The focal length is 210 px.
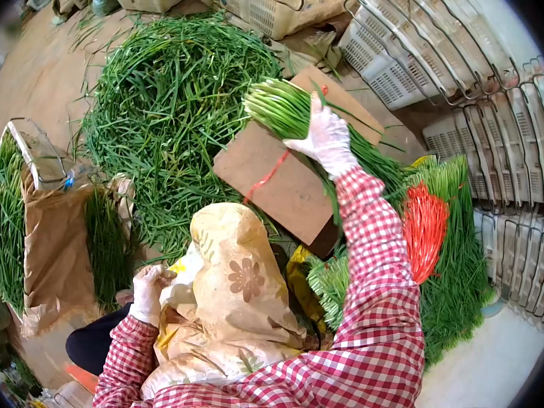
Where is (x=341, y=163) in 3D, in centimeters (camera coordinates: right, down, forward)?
(11.6, -6.7, 33.1)

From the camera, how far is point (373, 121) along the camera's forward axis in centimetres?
46.4

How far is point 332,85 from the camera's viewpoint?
441 millimetres

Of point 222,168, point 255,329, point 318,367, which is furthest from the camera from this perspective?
point 222,168

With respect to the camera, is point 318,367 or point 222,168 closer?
point 318,367

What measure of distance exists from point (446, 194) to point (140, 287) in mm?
970

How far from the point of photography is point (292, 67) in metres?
0.655

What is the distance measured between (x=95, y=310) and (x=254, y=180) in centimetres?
88.3

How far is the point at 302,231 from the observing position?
44.5 cm

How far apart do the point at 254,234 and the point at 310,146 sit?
18.2 centimetres

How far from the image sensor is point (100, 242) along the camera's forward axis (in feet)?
1.781

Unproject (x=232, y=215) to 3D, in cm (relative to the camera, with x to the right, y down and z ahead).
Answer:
(-5.8, 1.7, 30.1)

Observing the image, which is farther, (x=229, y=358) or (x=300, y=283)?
(x=300, y=283)

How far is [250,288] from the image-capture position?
0.883 ft

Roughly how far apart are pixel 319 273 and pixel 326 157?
370mm

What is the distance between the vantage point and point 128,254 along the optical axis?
0.631 m

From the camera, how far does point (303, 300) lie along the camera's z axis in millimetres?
721

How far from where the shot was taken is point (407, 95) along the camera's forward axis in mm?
623

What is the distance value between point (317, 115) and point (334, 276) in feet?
1.301

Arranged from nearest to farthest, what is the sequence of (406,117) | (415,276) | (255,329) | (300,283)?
(255,329), (415,276), (300,283), (406,117)

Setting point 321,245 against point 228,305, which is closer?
point 228,305

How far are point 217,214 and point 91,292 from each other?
0.783 m

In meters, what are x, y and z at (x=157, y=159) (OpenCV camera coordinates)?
(-0.327, -0.130, 0.523)
